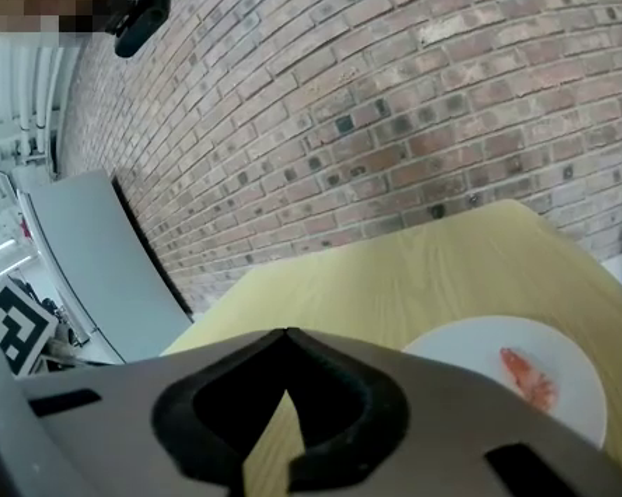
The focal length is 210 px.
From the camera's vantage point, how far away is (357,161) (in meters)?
0.526

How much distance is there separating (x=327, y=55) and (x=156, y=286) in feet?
4.769

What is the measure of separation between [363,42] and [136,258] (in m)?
1.485

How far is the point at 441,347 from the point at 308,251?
1.932ft

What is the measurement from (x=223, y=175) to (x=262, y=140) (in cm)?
21.7

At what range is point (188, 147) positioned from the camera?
2.242 ft

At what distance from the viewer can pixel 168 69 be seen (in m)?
0.529

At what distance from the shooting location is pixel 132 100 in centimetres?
65.0

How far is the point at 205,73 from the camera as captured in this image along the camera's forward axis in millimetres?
508

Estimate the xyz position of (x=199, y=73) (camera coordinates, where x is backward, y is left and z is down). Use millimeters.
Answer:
(-512, 368, -592)

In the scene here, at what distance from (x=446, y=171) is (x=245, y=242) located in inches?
28.10

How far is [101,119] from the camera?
0.796 meters

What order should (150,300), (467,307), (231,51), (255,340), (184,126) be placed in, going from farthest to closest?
(150,300), (184,126), (231,51), (467,307), (255,340)

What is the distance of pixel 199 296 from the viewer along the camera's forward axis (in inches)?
47.03

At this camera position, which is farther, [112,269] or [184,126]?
[112,269]

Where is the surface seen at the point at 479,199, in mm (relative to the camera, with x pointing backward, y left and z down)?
(-462, -432, -112)

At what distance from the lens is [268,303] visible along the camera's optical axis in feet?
1.199

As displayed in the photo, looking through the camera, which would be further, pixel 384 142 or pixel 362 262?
pixel 384 142

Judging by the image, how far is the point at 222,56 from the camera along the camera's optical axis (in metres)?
0.466

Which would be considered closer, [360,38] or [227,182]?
[360,38]

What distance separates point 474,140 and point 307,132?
0.424 metres

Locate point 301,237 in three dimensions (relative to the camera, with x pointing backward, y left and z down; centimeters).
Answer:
(-70.9, 3.0, -3.7)

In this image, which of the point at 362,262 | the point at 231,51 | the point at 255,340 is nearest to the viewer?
the point at 255,340
